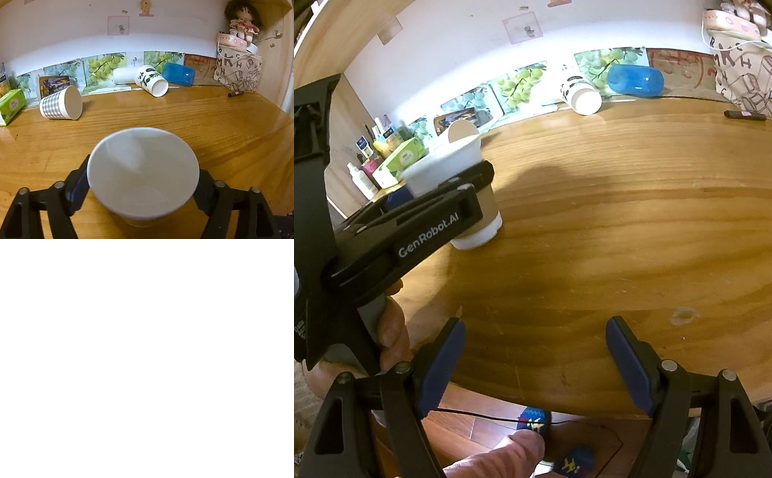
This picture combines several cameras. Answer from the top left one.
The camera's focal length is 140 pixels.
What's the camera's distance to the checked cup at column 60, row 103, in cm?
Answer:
22 cm
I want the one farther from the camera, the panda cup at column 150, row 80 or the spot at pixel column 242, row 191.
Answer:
The panda cup at column 150, row 80
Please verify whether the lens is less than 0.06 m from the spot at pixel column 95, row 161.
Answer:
No
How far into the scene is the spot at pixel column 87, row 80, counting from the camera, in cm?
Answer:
44 cm
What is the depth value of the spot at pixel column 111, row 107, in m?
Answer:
0.31 m
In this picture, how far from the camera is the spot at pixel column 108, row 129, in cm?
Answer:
24 cm
